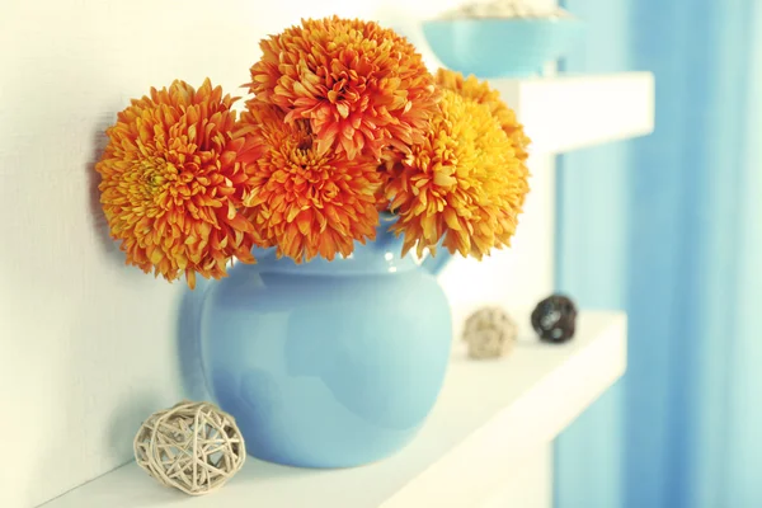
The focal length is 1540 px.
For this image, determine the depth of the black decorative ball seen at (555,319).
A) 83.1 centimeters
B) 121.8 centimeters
B
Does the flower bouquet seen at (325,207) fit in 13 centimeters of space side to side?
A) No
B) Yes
A
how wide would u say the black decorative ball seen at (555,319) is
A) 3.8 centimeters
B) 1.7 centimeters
A
